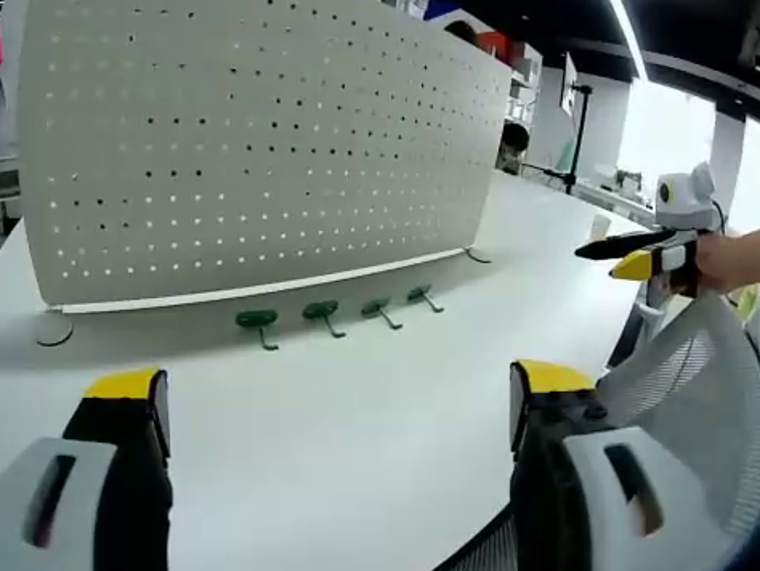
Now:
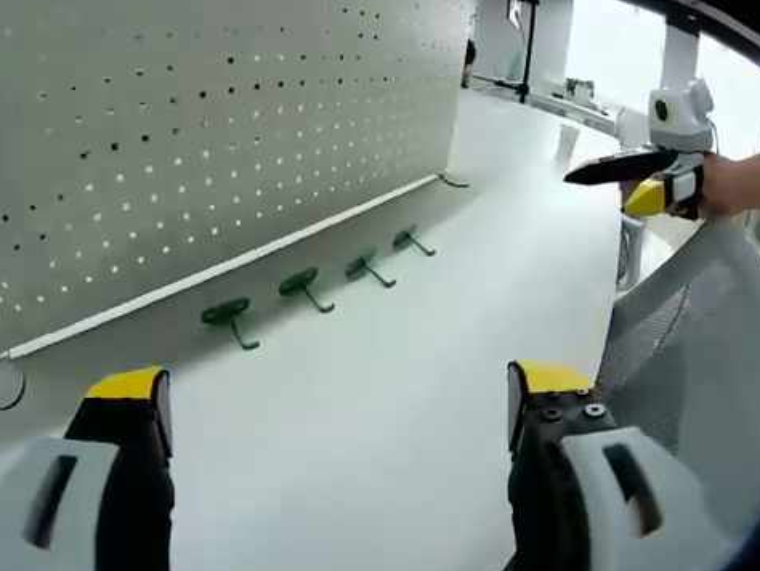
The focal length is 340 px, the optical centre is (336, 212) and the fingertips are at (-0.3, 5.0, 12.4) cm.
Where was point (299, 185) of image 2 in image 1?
[336, 235]
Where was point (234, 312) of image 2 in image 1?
[263, 322]
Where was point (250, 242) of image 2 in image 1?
[287, 275]
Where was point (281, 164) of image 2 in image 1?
[324, 216]
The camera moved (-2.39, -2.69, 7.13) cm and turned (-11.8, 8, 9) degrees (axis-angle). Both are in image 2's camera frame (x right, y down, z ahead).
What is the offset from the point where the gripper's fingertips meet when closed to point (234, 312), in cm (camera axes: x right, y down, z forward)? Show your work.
Match in image 1: (263, 322)
Lens distortion: small
Corrected for the turn = (263, 322) rotated by (11.8, -8, -9) degrees = (229, 265)
Shift in y = 265 - 312 = -47 px
Pixels from centre = 265 - 212 = 53 px
Depth = (focal length * move down - pixels from centre * move ahead) / shift = (340 * (-2.69) - 53 * 7.13) / (-47) = (-914.6 - 377.89) / (-47) = -1292.49 / (-47) = 27.5 cm
Right of the camera ~ -8.7 cm
Down from the camera ~ 8.6 cm
From the fingertips = (right, down, depth) - fingertips = (-8.7, 8.6, 27.5) - (-0.3, 5.0, 12.4) = (-8.4, 3.6, 15.1) cm
Between the fingers? no
